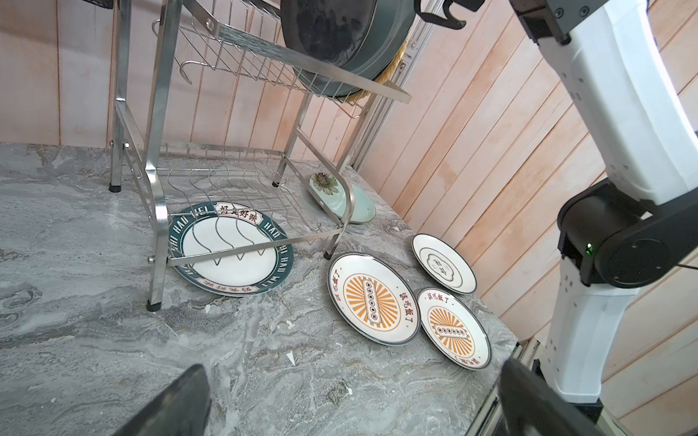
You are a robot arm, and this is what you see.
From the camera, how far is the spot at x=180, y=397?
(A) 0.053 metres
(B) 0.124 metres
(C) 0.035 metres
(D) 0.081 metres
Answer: D
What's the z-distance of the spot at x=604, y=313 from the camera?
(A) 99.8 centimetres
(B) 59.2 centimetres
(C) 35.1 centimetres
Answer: C
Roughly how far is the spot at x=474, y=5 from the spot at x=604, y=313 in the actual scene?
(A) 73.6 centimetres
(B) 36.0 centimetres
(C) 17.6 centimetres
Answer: B
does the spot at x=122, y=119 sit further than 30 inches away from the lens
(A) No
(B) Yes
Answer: A
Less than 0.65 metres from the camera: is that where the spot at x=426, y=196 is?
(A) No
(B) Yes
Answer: A
